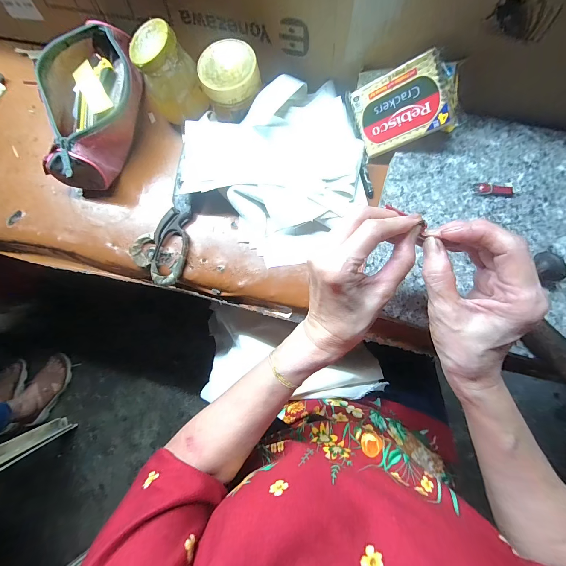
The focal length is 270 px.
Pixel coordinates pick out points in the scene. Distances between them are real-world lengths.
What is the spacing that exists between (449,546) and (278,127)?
0.409 metres

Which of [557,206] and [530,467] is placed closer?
[530,467]

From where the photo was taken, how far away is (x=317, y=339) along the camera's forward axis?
0.229m

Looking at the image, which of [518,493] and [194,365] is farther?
[194,365]

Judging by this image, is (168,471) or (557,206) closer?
(168,471)

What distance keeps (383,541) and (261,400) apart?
126 millimetres

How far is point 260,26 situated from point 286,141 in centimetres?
13.0

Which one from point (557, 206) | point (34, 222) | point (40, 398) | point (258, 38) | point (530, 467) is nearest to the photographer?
point (530, 467)

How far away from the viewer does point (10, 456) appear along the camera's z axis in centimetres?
74.1

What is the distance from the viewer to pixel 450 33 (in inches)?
10.49

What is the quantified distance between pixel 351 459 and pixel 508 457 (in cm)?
12.7

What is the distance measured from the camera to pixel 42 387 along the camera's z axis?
0.904 m

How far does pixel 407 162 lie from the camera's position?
0.326m

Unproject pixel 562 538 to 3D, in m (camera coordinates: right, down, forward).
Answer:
(0.213, 0.194, 0.209)

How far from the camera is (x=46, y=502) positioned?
0.851 meters

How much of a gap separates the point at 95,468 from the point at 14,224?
867 millimetres

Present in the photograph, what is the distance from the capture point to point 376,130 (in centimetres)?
32.4

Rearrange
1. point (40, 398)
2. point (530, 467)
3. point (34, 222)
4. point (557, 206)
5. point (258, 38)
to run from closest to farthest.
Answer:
point (530, 467) < point (557, 206) < point (258, 38) < point (34, 222) < point (40, 398)

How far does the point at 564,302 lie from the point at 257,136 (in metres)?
0.382

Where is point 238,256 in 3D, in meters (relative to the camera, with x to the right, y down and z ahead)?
(-0.056, -0.034, 0.346)

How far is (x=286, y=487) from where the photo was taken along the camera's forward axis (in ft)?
0.689

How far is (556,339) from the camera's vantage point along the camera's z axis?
25.5 cm

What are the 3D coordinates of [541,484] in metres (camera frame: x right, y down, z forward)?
(0.202, 0.158, 0.215)
